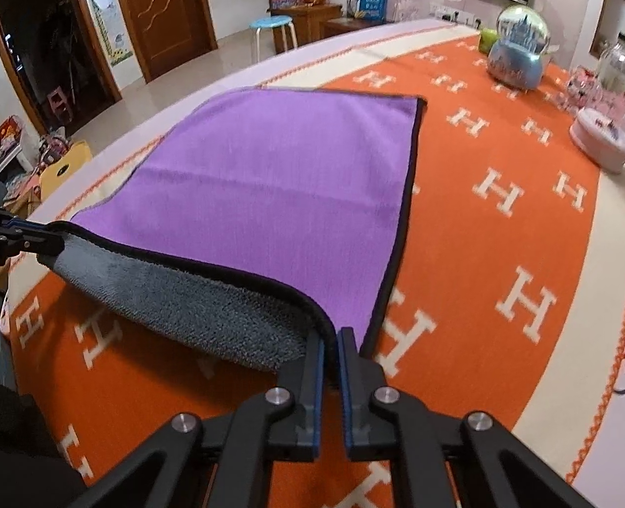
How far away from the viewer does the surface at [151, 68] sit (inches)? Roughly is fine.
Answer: Approximately 97 in.
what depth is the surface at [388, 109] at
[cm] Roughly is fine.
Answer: Estimated at 31 cm.
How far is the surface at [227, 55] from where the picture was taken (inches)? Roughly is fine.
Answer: Roughly 99 in.
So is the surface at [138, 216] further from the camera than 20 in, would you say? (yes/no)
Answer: no
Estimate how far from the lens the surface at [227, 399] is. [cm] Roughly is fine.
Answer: The surface at [227, 399] sits about 16 cm away.
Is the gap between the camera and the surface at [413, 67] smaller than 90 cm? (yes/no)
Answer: yes
